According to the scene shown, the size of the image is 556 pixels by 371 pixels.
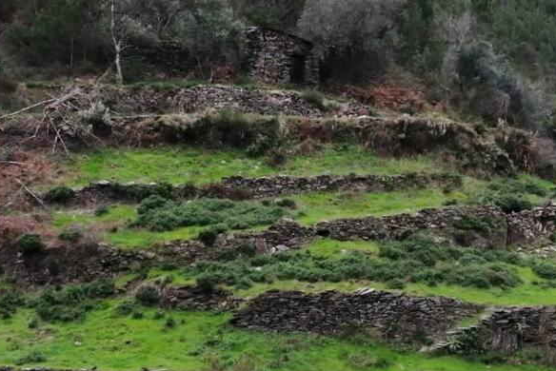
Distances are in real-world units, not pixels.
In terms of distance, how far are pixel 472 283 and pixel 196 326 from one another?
298 inches

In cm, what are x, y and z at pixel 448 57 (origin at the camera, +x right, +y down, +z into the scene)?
(838, -628, 3938)

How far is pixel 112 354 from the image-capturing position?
64.3ft

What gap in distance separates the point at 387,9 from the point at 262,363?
24.1m

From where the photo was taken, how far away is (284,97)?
113 feet

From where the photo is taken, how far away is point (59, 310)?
2215cm

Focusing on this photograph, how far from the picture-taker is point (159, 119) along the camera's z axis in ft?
104

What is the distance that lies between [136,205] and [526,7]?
193 ft

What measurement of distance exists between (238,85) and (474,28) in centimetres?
2542

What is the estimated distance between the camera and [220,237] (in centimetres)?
2432

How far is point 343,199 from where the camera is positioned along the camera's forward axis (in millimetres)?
27705

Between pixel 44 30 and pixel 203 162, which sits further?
pixel 44 30

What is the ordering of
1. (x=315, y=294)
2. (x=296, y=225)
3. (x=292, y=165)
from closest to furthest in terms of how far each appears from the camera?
1. (x=315, y=294)
2. (x=296, y=225)
3. (x=292, y=165)

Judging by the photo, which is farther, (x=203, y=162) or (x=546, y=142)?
(x=546, y=142)

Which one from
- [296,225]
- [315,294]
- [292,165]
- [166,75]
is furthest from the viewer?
[166,75]

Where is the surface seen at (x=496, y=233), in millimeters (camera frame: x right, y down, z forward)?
(7374, 1619, 26836)

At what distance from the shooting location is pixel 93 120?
31308mm

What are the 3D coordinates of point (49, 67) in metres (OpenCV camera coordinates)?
(-10.27, -5.35, 37.71)

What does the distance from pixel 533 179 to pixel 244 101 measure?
12499 millimetres

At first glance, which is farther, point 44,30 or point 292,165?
point 44,30

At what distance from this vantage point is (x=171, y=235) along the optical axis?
24735mm

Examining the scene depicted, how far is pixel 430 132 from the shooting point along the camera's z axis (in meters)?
31.9

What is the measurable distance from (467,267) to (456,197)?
615 centimetres
